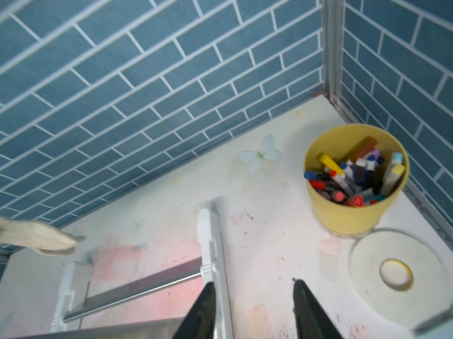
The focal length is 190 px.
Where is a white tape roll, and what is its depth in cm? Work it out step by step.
Position in the image: (395, 274)
Endpoints: (361, 298), (436, 257)
Span in pixels = √((436 − 361)² + (298 − 257)²) = 85 px
Physical span ≈ 12.4 cm
Depth = focal length × physical span / span in pixels = 190 × 12.4 / 85 = 27.7 cm
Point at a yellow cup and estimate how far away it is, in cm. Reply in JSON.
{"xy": [356, 214], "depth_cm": 22.8}
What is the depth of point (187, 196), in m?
0.516
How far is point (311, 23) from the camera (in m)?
0.414
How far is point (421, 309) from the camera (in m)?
0.268
